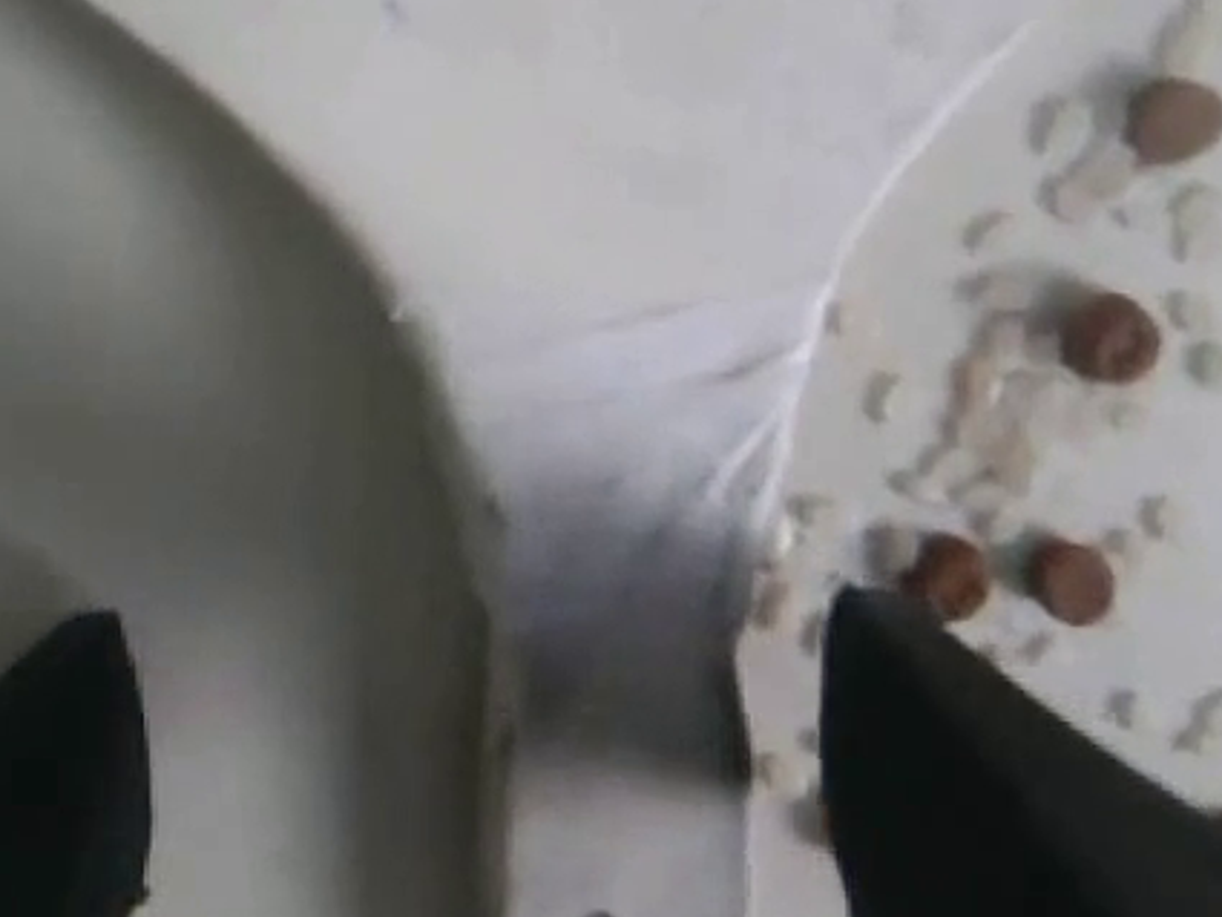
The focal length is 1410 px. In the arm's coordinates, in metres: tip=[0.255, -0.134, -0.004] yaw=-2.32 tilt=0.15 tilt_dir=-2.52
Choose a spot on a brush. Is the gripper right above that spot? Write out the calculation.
Brush: at (530, 219)
Where the gripper would land: (485, 703)
Gap right in the image ≈ 0.004 m
Gap up in the image ≈ 0.043 m
Image right, in the arm's axes = (cos(yaw), sin(yaw)) = (cos(-2.32), sin(-2.32)) = (-0.681, -0.732)
Image up, in the arm's axes = (-sin(yaw), cos(yaw)) = (0.732, -0.681)
Move = gap right × image right + gap up × image up = 0.004 × (-0.681, -0.732) + 0.043 × (0.732, -0.681) = (0.029, -0.032) m
New position = tip + move = (0.255, -0.134) + (0.029, -0.032) = (0.284, -0.166) m
Distance to move = √(0.029² + (-0.032)²) = 0.043 m
Lined up (within 0.02 m)? 0.043 ≥ 0.02, so no
